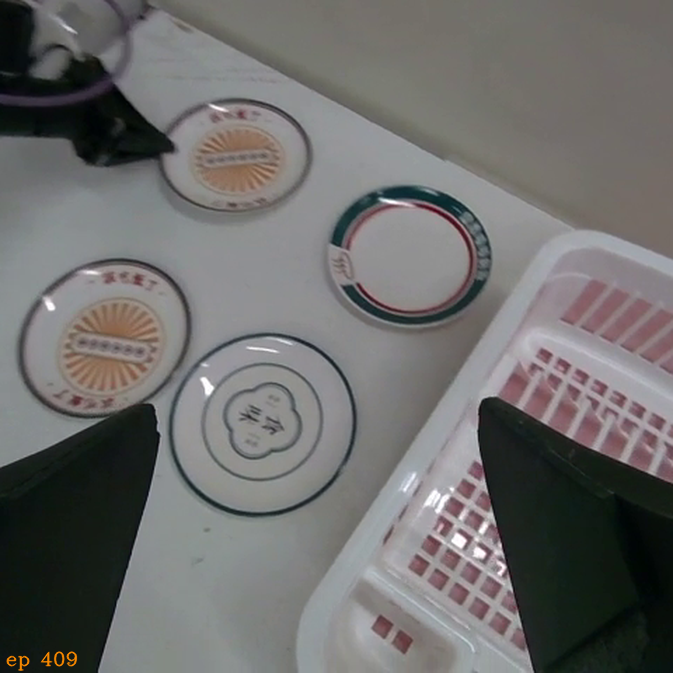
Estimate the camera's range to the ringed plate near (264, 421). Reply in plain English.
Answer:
Its depth is about 54.2 cm.
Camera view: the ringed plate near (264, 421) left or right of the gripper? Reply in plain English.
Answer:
Left.
